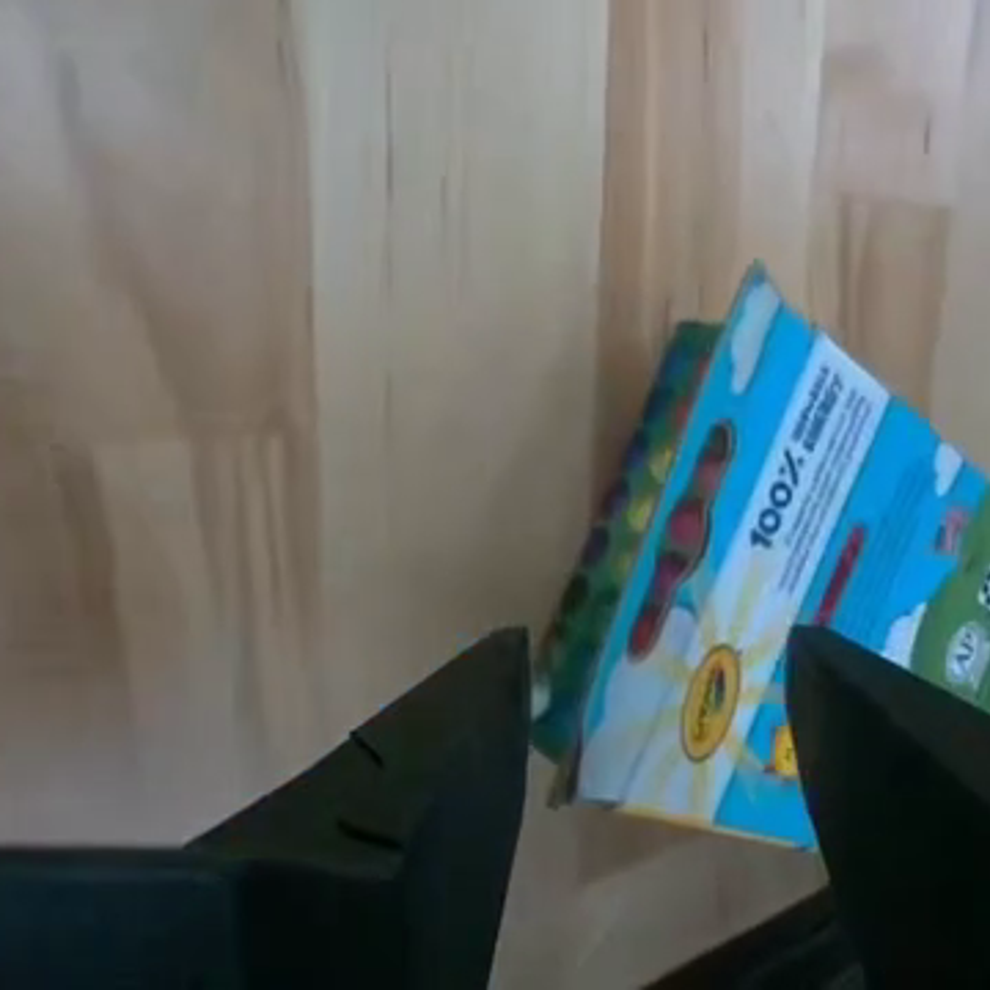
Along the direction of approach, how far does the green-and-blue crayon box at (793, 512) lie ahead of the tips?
15 millimetres in the pointing direction.

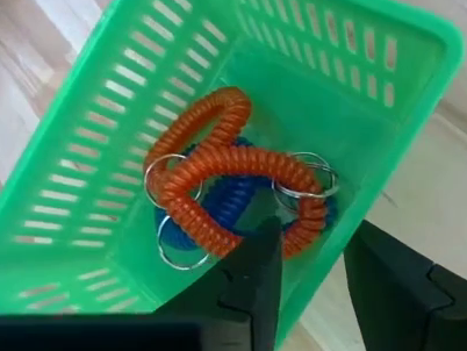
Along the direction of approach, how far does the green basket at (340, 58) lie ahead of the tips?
49 millimetres in the pointing direction.

